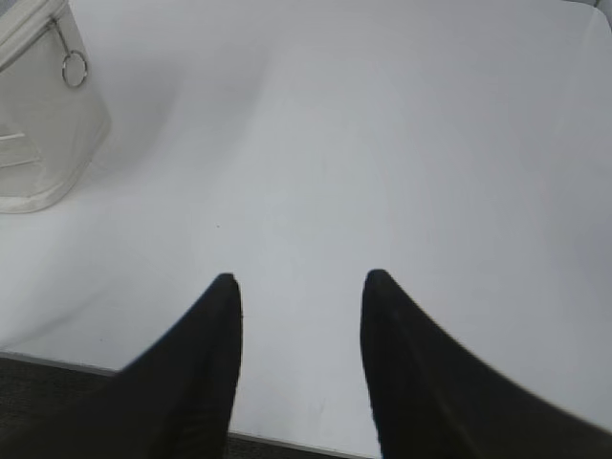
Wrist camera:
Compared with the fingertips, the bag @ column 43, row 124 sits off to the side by 19.2 cm to the left.
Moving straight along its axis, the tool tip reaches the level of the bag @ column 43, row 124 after 26.0 cm.
